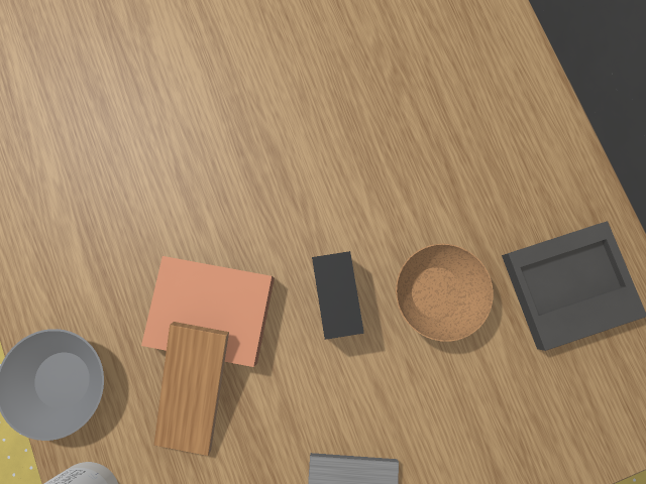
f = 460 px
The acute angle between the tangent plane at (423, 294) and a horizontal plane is 0 degrees.
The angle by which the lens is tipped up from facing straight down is 8 degrees.
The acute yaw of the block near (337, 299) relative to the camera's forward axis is 9 degrees.
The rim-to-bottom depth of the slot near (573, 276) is 0.8 cm.
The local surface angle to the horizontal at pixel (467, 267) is 53 degrees.
